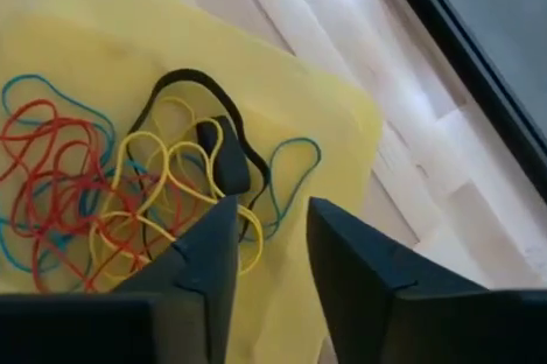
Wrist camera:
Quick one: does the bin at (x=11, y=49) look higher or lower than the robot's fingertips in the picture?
In the picture, the bin at (x=11, y=49) appears higher than the robot's fingertips.
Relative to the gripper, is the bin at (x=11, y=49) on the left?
yes
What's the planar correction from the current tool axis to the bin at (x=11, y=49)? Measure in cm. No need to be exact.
Go 16cm to the left and 3cm up.
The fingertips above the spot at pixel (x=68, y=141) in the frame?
No.
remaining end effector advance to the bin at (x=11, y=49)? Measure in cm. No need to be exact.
Still 16cm.
